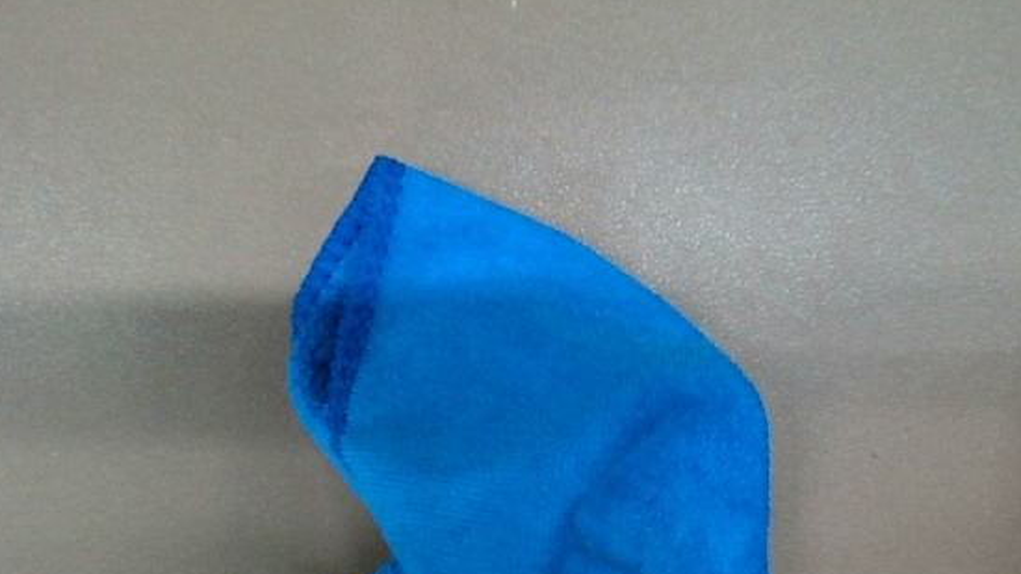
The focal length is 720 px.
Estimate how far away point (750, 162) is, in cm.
15.1
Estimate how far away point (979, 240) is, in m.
0.156
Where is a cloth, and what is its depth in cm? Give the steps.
Location: (554, 450)
Opposite edges: (323, 450), (768, 524)
Apparent size = sqrt((768 - 323)^2 + (524 - 450)^2) = 451 px
Actual size: about 8.6 cm
Depth = focal length * actual size / apparent size = 720 * 8.6 / 451 = 13.7 cm
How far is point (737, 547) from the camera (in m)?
0.137
